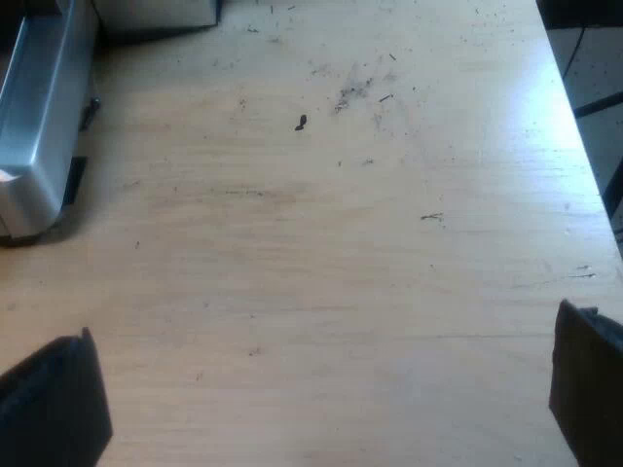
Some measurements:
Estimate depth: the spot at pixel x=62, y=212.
34.9 cm

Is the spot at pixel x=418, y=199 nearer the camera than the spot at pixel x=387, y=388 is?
no

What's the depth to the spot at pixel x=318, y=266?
31.4 cm

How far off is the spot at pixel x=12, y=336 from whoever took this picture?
30.9 cm

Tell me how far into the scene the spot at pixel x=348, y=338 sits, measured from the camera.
29.1 cm

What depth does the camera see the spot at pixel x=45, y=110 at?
32.4 cm

